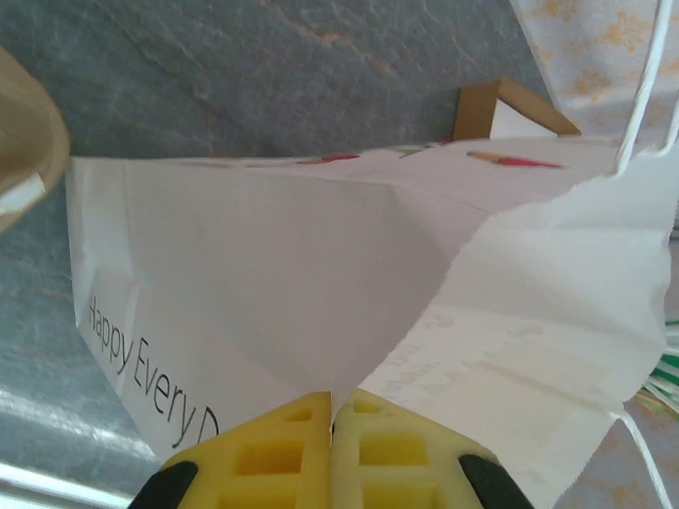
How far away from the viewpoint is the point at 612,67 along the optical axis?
1.968 ft

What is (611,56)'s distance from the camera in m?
0.589

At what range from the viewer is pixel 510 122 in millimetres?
545

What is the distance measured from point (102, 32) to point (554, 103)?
65.9 cm

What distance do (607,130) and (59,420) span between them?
83.1 cm

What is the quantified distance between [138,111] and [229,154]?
74mm

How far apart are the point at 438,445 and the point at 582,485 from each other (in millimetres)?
783

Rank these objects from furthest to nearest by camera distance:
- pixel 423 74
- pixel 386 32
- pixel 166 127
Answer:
pixel 423 74 > pixel 386 32 > pixel 166 127

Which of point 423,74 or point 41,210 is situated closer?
point 41,210

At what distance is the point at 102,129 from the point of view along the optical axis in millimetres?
289

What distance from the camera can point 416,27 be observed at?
17.93 inches

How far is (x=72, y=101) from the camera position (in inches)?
10.91

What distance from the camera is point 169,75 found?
31.1 centimetres

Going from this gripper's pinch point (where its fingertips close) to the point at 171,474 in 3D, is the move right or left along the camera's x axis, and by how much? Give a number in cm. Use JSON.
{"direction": "left", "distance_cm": 2.4}

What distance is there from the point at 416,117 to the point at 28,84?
368 mm

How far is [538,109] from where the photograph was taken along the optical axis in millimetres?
546

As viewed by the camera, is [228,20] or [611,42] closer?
[228,20]

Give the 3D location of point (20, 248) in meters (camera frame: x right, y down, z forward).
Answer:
(-0.204, -0.004, 0.269)

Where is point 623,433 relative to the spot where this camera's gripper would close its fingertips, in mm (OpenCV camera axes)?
(465, 252, 573)

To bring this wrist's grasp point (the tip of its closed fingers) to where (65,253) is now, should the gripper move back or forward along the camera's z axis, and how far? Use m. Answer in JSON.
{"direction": "forward", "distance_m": 0.191}

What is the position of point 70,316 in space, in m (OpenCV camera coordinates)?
(-0.186, 0.043, 0.291)

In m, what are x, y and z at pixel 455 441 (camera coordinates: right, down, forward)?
(0.020, 0.030, 0.067)

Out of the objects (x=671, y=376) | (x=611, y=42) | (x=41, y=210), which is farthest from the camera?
(x=611, y=42)

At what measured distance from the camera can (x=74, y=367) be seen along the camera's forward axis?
0.972ft

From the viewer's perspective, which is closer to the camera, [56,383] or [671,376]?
[56,383]

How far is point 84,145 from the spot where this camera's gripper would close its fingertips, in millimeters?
279

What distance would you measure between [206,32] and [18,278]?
224 millimetres
